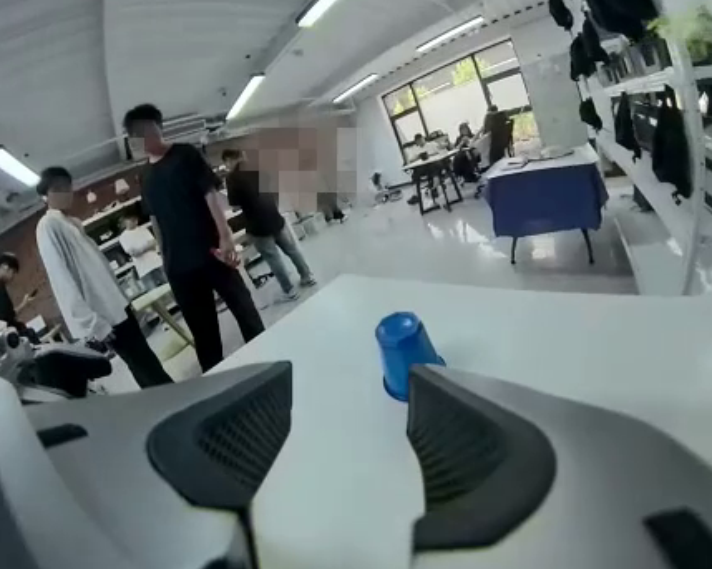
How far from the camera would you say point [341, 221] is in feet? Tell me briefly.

Around 16.3 feet.

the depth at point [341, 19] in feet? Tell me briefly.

Approximately 6.8 feet.

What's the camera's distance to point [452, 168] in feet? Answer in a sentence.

I'd estimate 10.7 feet.

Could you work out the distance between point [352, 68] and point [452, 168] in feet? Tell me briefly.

8.7 feet or so.

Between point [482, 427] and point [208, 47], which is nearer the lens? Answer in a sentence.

Point [482, 427] is closer.

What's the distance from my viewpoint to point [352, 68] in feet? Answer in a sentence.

The camera is 11.5 feet from point [352, 68].

